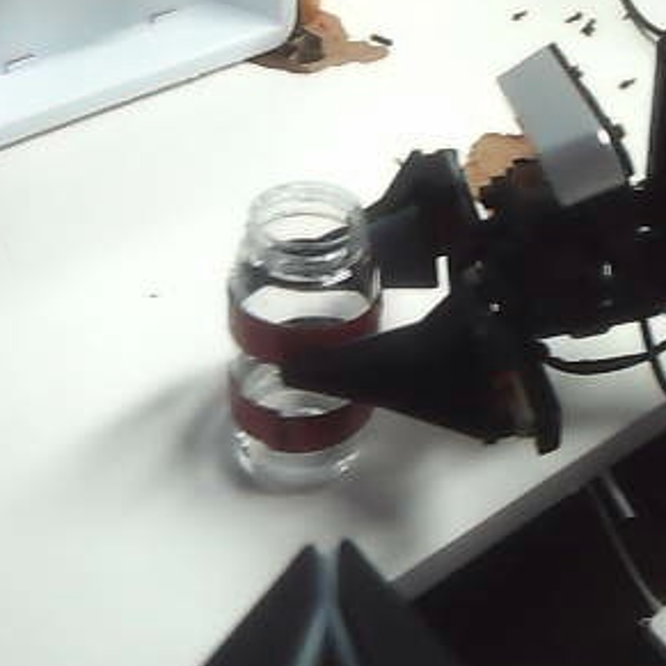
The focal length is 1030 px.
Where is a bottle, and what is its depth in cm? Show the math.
Pixel: (300, 282)
Endpoints: (234, 336), (365, 336)
Apparent size = 365 - 234 = 131 px
True size: about 5.2 cm
Distance = focal length * true size / apparent size = 1030 * 5.2 / 131 = 40.9 cm
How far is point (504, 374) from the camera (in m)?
0.376
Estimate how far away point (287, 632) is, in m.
0.081
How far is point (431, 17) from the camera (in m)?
0.747
